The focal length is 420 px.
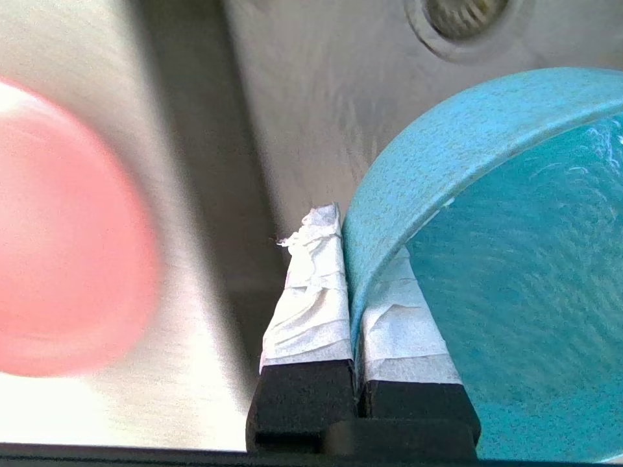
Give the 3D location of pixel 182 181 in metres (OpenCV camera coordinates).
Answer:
(-0.084, -0.033, 0.271)

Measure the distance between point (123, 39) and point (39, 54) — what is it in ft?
0.182

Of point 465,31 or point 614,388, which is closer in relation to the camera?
point 614,388

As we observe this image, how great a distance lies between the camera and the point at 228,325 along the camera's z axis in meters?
0.302

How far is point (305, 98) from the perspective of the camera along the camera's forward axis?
0.457m

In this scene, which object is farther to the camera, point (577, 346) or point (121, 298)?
point (121, 298)

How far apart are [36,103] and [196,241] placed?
0.406 feet

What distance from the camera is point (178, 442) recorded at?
0.329m

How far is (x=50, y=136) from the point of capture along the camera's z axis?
0.256 m

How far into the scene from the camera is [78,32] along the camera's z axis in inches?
9.82

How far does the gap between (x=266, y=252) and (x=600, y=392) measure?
11.56 inches

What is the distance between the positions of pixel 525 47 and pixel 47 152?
17.29 inches

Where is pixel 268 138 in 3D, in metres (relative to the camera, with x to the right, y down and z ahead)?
(-0.048, -0.106, 0.469)

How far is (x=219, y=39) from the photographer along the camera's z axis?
395mm

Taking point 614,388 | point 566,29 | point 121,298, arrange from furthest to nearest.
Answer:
point 566,29 → point 121,298 → point 614,388

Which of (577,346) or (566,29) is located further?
(566,29)

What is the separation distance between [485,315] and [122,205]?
8.83 inches

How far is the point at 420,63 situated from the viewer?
0.440 meters

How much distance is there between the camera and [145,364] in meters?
0.310

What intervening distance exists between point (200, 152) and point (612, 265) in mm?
255

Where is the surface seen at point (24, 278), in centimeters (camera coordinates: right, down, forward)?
(-20.5, 3.2, 29.4)

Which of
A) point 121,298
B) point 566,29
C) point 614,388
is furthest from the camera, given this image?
point 566,29

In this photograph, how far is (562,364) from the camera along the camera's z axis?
17.7cm
